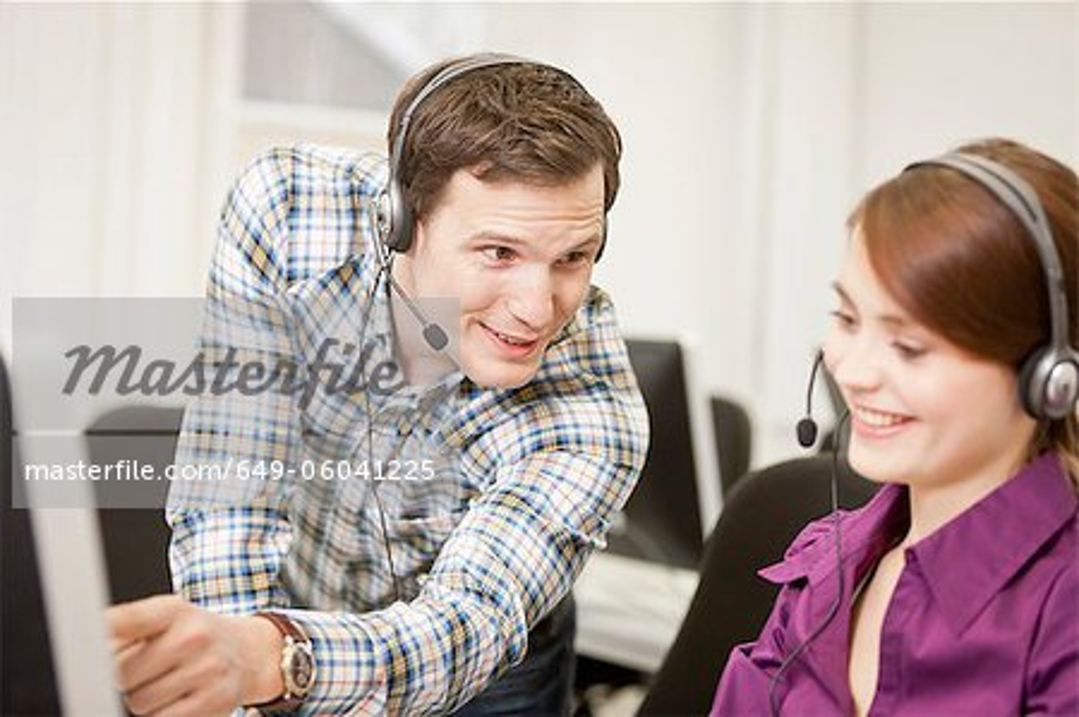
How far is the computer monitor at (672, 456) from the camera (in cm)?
261.8
